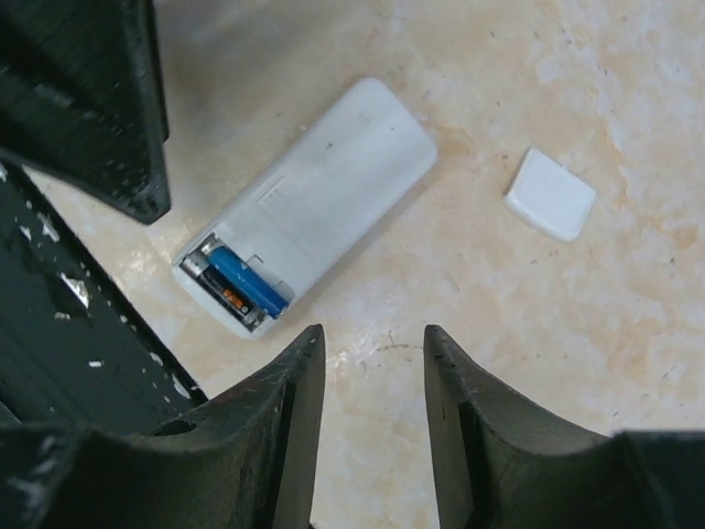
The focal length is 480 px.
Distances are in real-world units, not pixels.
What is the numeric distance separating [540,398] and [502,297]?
0.07 m

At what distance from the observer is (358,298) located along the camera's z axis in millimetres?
248

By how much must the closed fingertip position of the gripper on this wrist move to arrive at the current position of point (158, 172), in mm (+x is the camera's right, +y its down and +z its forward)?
(-68, -50, 5)

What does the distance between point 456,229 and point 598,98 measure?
0.369 ft

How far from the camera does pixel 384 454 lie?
0.26 meters

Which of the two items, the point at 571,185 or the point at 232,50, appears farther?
the point at 571,185

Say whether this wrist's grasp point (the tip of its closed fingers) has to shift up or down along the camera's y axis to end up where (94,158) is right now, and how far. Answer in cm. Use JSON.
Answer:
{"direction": "up", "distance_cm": 5.3}

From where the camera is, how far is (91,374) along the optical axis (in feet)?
0.75

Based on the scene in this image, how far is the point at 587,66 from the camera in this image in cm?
25.6

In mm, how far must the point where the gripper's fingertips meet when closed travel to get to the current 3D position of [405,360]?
114

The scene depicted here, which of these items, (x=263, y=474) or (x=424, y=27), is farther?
(x=424, y=27)

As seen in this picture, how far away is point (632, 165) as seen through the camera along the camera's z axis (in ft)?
0.88

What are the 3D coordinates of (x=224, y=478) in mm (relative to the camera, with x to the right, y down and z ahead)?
(-14, 23, 51)

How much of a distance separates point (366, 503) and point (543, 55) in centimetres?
26.3

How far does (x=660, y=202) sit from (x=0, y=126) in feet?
1.02

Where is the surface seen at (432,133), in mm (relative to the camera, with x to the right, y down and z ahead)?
(42, -68, 246)

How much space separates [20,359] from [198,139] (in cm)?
12.8

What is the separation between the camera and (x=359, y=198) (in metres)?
0.23

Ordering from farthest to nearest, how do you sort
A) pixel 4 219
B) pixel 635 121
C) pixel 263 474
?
pixel 635 121 → pixel 4 219 → pixel 263 474

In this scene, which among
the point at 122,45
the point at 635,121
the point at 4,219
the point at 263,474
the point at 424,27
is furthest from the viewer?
the point at 635,121

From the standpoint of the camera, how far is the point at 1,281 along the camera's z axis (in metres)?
0.22

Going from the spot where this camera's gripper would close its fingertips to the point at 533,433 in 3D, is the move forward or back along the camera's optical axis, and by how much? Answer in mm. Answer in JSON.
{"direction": "back", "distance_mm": 81}

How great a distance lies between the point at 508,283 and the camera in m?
0.26

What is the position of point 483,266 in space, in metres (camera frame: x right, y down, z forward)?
(0.072, 0.001, 0.258)

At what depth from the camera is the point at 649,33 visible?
0.26 meters

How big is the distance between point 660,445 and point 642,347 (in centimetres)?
29.6

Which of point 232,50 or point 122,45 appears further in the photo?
point 232,50
